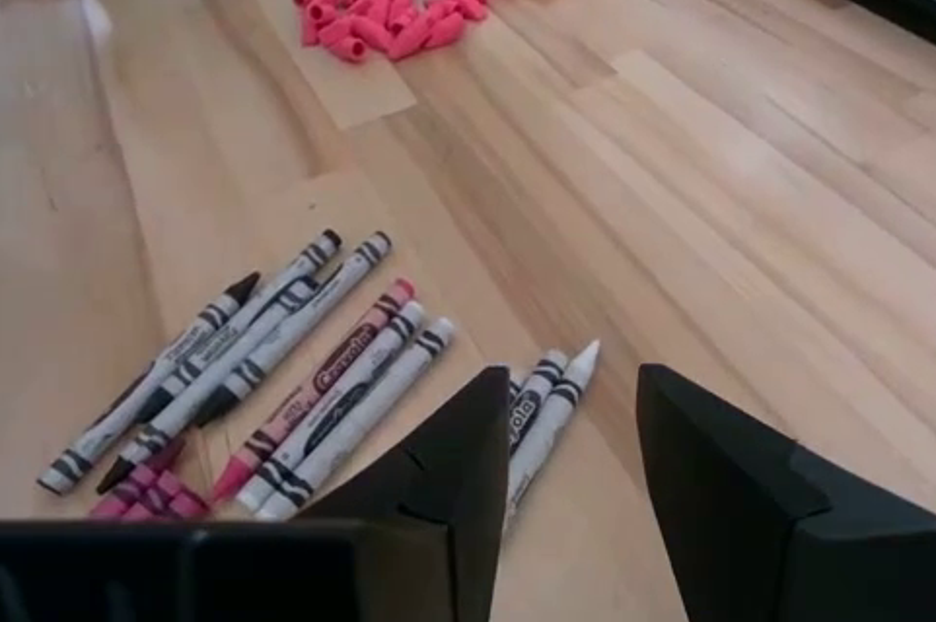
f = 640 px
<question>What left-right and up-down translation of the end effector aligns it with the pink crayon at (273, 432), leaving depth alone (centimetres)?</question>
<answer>left by 8.6 centimeters, then down by 5.5 centimeters</answer>
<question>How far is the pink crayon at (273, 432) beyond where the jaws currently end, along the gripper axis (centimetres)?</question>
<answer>6.7 centimeters</answer>
